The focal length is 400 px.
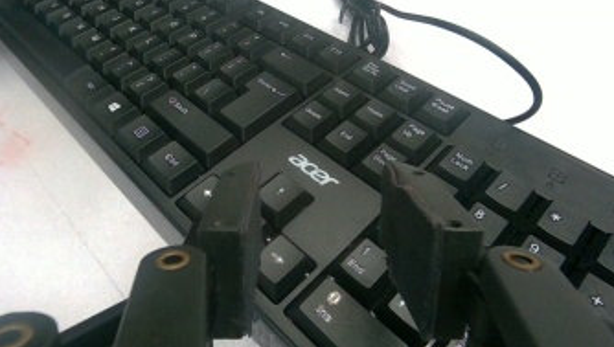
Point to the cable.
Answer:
[368,2]

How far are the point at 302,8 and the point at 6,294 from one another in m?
0.23

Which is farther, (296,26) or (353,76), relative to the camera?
(296,26)

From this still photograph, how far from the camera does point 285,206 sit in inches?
5.70

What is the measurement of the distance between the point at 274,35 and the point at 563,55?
170 mm

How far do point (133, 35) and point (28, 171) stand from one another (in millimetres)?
91

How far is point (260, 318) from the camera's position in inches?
4.96

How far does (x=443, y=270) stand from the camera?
7.3 cm

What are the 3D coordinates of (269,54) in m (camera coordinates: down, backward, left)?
(-0.060, -0.200, 0.019)

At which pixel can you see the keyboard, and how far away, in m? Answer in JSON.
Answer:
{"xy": [219, 72], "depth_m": 0.193}

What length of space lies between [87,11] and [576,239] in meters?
0.27

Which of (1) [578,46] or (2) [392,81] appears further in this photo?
(1) [578,46]

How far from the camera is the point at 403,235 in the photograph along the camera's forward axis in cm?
8.8

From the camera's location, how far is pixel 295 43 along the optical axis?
0.21 m

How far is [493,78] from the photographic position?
0.23 m

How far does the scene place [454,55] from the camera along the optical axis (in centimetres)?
23.8

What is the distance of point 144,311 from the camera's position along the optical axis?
0.185ft

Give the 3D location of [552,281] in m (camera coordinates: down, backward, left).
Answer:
(0.017, -0.064, -0.038)

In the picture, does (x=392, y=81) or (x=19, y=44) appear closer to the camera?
(x=392, y=81)
